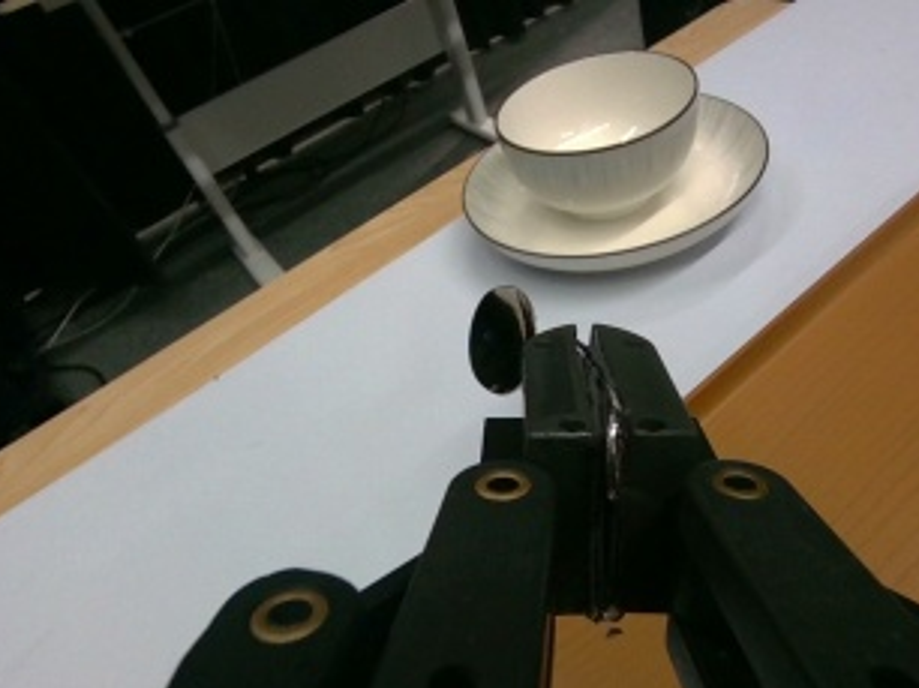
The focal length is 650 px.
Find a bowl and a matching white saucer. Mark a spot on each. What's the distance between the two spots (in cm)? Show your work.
Bowl: at (596, 124), depth: about 41.0 cm
Matching white saucer: at (590, 235), depth: about 38.6 cm
Gap across the image: about 7.5 cm
Depth gap = 41.0 - 38.6 = 2.4 cm
Straight-line distance = sqrt(gap across the image^2 + depth gap^2) = sqrt(7.5^2 + 2.4^2) = 7.9 cm
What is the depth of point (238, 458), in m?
0.34
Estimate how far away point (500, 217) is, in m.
0.41
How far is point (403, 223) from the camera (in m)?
0.50
